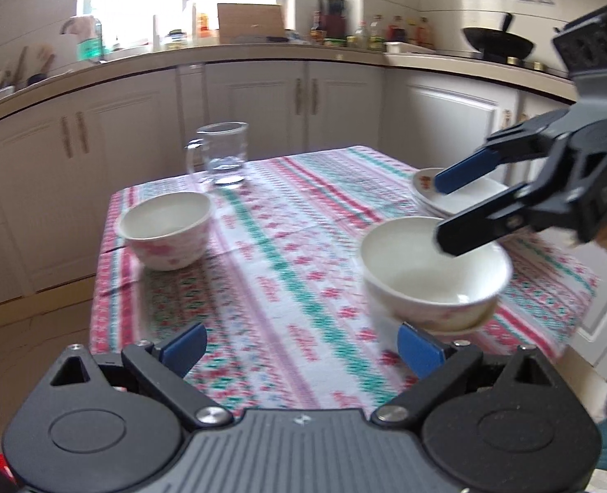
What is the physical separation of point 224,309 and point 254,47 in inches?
36.67

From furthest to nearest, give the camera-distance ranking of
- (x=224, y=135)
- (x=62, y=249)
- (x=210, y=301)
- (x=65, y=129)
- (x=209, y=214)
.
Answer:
(x=62, y=249) > (x=65, y=129) > (x=224, y=135) > (x=209, y=214) > (x=210, y=301)

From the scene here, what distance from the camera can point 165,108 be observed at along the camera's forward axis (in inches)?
33.76

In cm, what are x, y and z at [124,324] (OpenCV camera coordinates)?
(-16.3, 7.0, 23.7)

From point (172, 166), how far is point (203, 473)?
107.6 centimetres

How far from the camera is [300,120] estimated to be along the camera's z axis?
1.109 meters

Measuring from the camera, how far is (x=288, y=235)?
1.195 ft

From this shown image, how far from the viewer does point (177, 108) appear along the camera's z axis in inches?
34.47

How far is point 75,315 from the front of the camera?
3.066ft

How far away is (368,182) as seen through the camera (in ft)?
1.675

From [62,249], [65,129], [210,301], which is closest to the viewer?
[210,301]

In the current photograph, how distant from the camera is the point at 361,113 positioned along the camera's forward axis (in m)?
1.211

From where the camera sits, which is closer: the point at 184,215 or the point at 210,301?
the point at 210,301

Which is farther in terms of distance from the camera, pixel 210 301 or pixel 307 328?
pixel 210 301

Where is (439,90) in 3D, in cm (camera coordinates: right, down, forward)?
(49.2, -56.8, 92.8)

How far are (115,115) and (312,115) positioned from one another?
2.386ft

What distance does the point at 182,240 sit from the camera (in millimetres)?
270

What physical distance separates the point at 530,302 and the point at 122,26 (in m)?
1.720

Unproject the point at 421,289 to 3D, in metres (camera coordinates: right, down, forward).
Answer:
(0.097, 0.035, 0.237)

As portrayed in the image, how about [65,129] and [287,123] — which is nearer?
[65,129]

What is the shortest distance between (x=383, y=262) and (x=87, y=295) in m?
1.216

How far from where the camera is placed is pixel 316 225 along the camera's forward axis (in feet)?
1.253

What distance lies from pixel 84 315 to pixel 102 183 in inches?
20.32
